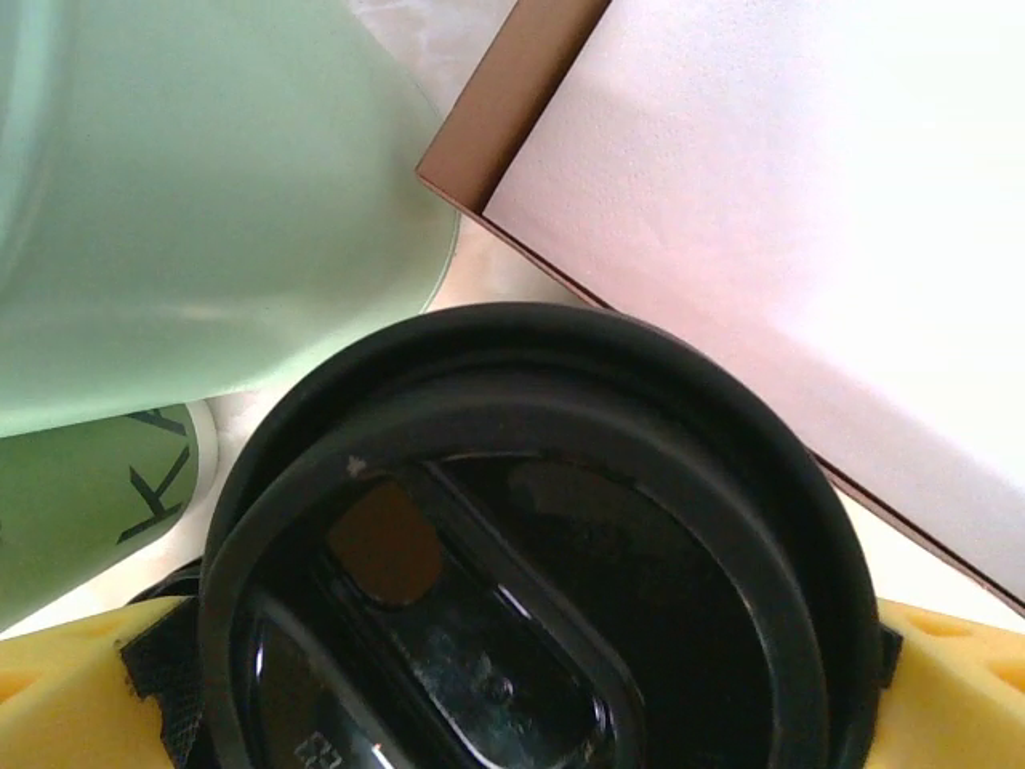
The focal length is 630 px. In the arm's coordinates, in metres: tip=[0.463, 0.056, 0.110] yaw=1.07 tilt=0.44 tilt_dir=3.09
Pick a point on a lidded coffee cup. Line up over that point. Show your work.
Lidded coffee cup: pixel (529, 529)
Where the gripper would land: (517, 629)
Error right in the image ≈ 0.006 m
Error up in the image ≈ 0.023 m
Image right, in the arm's axes = (cos(yaw), sin(yaw)) = (cos(1.07), sin(1.07)) = (0.480, 0.877)
Image up, in the arm's axes = (-sin(yaw), cos(yaw)) = (-0.877, 0.480)
Move = error right × image right + error up × image up = 0.006 × (0.480, 0.877) + 0.023 × (-0.877, 0.480) = (-0.017, 0.016) m
New position = tip + move = (0.463, 0.056) + (-0.017, 0.016) = (0.446, 0.072) m
Length of the move = √((-0.017)² + 0.016²) = 0.023 m
Lined up before moving (within 0.02 m)? 0.023 ≥ 0.02, so no
